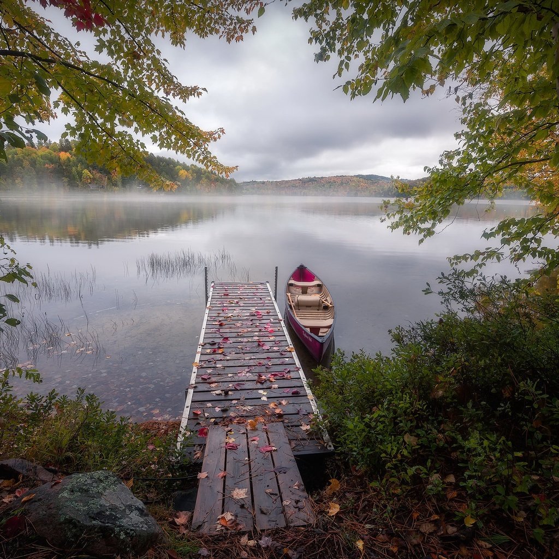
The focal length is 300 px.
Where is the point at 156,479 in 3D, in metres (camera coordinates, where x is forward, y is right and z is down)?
(3.24, -1.32, 2.13)

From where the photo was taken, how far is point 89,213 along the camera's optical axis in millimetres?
47219

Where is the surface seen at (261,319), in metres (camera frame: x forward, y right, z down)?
(9.62, -0.56, 1.26)

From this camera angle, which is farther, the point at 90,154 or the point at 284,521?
the point at 90,154

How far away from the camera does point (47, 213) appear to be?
43938 millimetres

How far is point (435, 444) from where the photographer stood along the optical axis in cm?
292

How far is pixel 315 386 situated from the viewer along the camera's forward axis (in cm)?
538

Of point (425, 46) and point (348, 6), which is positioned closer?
point (425, 46)

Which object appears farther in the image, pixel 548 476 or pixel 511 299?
pixel 511 299

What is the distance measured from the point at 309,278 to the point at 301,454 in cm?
1199

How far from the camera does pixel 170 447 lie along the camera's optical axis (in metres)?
3.89

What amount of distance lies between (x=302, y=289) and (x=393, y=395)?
1018 centimetres

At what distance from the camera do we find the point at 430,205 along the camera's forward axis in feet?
15.9

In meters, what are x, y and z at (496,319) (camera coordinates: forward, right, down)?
(3.69, 2.63, 0.49)

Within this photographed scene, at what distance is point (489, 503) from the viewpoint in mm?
2408

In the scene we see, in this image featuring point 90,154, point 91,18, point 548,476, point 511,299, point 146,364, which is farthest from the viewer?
point 146,364

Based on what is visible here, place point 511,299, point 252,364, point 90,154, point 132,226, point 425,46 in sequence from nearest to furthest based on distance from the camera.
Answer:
point 425,46
point 90,154
point 511,299
point 252,364
point 132,226

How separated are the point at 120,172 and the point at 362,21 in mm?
3552

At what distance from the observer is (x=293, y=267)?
22609 mm

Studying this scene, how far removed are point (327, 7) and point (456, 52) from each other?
3276 millimetres

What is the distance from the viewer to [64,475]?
2820 mm

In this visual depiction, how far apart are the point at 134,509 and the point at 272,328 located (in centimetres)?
649

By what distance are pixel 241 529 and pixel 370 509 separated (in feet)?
3.94
